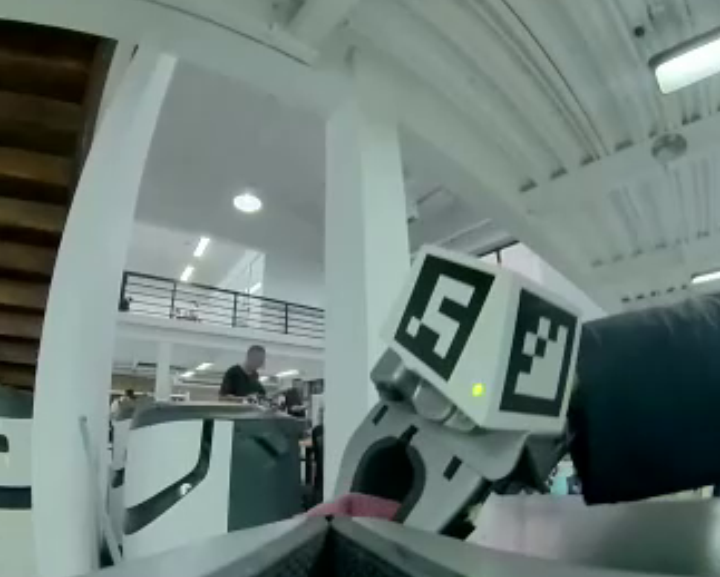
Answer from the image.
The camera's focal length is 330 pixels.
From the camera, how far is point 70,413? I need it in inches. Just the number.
26.5
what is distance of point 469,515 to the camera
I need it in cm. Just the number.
14.0
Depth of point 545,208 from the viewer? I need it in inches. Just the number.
94.4
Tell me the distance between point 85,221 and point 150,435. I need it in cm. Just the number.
73.6
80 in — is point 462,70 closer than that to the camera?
yes
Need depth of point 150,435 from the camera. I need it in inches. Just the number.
37.8
